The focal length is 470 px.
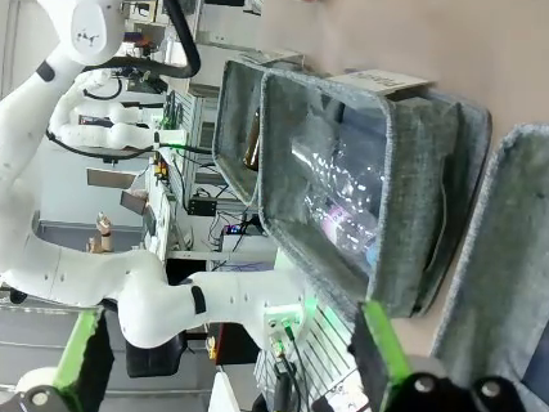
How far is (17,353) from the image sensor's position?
3524mm

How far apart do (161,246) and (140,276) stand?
5.441 ft

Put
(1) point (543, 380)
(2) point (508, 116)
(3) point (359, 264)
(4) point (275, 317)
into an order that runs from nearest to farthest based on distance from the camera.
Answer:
1. (1) point (543, 380)
2. (2) point (508, 116)
3. (3) point (359, 264)
4. (4) point (275, 317)

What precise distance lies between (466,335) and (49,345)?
4242 mm

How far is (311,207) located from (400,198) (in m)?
0.300

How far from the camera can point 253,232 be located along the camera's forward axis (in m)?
2.690

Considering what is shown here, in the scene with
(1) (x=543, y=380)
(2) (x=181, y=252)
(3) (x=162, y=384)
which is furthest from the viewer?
(3) (x=162, y=384)

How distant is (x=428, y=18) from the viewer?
17.94 inches

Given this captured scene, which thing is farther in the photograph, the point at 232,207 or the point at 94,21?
the point at 232,207

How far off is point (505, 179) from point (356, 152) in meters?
0.311

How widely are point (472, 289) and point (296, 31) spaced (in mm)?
614

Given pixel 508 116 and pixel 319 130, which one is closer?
pixel 508 116

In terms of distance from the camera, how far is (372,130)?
1.816 ft

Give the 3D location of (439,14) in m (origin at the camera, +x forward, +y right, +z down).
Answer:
(0.440, 0.178, -0.197)

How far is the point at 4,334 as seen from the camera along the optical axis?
3.659 meters

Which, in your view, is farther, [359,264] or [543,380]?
[359,264]

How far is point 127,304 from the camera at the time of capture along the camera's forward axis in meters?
0.863

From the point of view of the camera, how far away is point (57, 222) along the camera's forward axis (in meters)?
5.276

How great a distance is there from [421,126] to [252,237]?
2.365 metres

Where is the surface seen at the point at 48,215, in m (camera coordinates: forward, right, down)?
(5.232, -2.777, 0.142)

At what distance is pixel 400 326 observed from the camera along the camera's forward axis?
487 millimetres

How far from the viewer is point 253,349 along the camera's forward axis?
7.942ft

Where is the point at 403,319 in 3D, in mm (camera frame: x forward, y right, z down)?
(485, 142, 124)
